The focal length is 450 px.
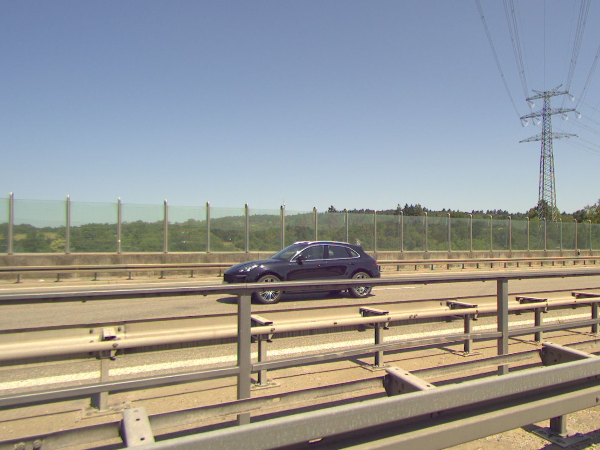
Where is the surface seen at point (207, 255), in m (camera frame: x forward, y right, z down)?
(23.49, -4.57, 1.47)

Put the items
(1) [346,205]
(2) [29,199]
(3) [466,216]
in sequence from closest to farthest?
(2) [29,199] → (1) [346,205] → (3) [466,216]

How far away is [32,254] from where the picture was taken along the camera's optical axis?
20.7 metres

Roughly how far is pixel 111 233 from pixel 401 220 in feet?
53.6

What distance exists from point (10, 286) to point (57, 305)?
7739 mm

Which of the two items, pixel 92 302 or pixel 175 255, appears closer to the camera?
pixel 92 302

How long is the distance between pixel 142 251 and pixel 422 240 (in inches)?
665

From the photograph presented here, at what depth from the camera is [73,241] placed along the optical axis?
2147cm

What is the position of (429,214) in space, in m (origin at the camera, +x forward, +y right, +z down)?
(29.20, 8.63, -0.66)

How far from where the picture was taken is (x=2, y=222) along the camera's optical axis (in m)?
20.4

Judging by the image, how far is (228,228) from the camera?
24313 mm

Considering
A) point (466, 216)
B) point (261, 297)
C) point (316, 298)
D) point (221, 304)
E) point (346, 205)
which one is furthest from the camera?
point (466, 216)

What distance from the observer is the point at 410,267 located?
45.6 feet

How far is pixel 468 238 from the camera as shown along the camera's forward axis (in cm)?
3075

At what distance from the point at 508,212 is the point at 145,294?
27.6 m

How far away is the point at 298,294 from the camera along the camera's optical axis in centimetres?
1340

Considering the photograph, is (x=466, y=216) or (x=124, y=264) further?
(x=466, y=216)

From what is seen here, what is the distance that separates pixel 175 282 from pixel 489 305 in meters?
15.9

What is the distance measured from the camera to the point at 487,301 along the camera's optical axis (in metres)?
6.02

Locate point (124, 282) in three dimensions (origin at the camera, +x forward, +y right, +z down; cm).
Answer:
(1926, -696, 225)

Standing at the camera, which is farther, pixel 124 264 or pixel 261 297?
pixel 124 264

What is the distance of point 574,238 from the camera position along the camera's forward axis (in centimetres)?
3538

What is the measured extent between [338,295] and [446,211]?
64.4 feet
